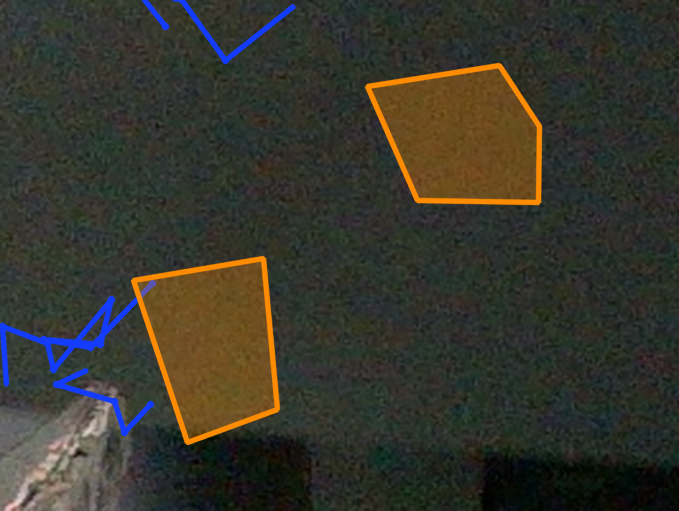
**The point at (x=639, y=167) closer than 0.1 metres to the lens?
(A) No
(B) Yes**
A

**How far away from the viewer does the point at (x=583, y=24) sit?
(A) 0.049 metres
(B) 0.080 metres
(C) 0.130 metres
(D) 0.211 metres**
D

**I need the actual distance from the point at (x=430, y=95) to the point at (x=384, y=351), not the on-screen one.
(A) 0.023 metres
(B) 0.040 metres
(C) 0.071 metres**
C

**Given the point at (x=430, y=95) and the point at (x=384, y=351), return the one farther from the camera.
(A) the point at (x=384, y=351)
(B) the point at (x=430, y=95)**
A

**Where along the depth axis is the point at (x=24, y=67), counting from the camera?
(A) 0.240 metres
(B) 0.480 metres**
A

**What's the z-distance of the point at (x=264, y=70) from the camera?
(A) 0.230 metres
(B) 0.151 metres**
A

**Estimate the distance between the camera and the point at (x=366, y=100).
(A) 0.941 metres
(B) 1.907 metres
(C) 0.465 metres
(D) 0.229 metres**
D

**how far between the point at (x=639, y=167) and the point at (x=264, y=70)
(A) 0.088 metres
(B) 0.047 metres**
A

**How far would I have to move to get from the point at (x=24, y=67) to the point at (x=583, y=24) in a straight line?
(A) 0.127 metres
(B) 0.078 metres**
A

